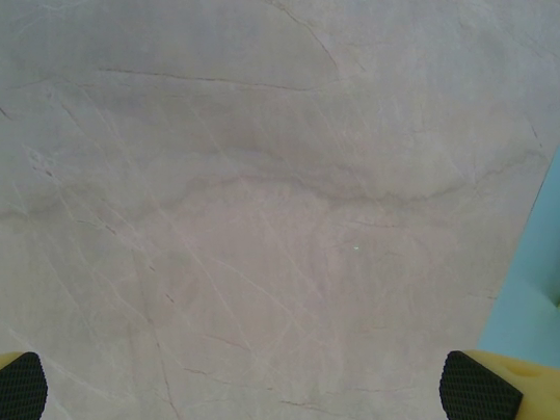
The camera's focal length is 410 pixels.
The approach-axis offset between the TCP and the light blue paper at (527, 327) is 6 in.
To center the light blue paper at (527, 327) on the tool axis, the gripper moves 8 in to the right and 4 in down.
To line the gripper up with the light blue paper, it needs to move 8 in to the right.
